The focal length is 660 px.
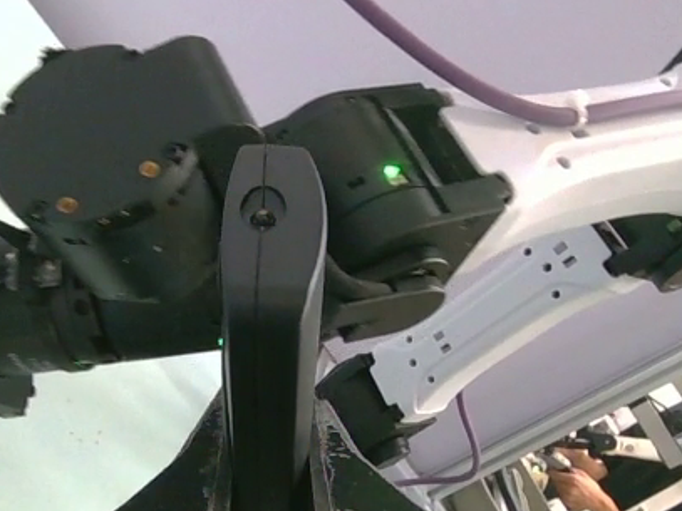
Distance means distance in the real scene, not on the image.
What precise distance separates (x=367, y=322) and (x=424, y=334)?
0.265 meters

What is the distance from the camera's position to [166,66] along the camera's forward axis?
179 millimetres

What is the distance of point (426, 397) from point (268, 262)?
1.396 ft

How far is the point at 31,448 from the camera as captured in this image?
360 millimetres

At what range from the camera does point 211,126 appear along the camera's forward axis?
17.2cm

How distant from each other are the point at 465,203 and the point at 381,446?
0.326 metres

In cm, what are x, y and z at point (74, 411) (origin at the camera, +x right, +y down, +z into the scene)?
(-17.6, 10.2, 41.1)

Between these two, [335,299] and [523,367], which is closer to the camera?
[335,299]

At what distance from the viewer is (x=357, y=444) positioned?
20.28 inches

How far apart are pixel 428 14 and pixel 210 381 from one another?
470mm

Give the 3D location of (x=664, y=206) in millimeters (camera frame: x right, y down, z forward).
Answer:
(164, -24, 351)

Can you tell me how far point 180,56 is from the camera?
18.0 centimetres

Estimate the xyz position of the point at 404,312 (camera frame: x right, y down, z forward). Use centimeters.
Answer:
(2.3, 2.2, 24.8)

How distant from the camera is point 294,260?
88mm

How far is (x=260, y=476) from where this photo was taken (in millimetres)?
100

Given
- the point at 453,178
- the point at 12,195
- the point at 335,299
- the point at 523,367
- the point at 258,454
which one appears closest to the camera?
the point at 258,454

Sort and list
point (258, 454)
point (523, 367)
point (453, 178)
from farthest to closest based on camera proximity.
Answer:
point (523, 367) → point (453, 178) → point (258, 454)

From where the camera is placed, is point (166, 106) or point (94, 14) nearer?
point (166, 106)

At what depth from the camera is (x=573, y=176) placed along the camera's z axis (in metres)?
0.285

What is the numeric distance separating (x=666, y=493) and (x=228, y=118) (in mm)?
1640

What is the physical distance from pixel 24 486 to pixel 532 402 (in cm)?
67.8

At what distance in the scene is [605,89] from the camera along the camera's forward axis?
327 millimetres

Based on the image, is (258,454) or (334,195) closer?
(258,454)
